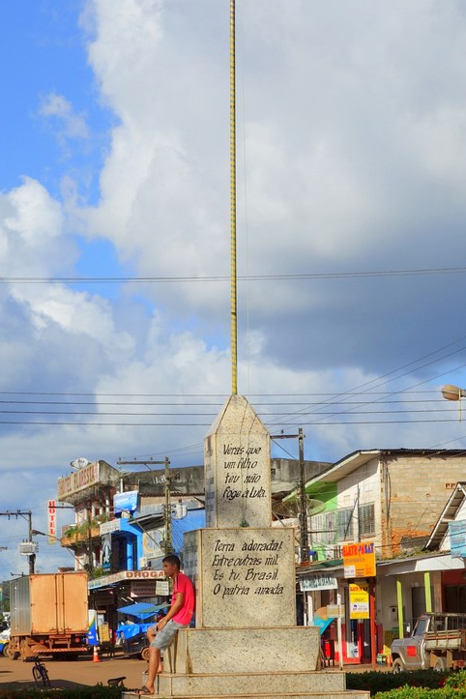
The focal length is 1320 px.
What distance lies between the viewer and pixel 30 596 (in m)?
53.0

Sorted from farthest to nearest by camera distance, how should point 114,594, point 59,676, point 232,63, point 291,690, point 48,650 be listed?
point 114,594 → point 48,650 → point 59,676 → point 232,63 → point 291,690

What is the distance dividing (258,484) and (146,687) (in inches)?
102

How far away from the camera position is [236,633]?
1441cm

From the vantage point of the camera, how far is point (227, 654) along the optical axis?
47.1 ft

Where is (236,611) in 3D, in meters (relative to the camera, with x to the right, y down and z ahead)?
(0.04, 2.88, 14.72)

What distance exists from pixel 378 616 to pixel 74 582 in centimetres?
1224

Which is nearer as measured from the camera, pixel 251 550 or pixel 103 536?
pixel 251 550

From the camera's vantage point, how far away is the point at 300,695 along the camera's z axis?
13831 mm

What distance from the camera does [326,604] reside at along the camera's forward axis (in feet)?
198

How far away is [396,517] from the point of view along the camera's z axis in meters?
52.3

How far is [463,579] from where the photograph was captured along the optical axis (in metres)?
45.8

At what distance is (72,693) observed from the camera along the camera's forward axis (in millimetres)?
15475

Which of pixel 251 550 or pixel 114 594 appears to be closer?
pixel 251 550

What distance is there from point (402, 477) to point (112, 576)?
72.2 ft

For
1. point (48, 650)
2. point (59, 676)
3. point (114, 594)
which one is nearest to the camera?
point (59, 676)

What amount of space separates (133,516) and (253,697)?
62.3m

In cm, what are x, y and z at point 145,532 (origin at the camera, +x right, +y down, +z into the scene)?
(-487, 1016, 7435)

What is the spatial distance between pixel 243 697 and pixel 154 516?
58.8m

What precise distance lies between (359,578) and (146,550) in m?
24.3

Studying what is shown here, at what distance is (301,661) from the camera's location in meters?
14.5

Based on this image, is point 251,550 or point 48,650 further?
point 48,650

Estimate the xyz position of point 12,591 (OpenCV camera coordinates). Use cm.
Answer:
(-1013, 1107, 6139)
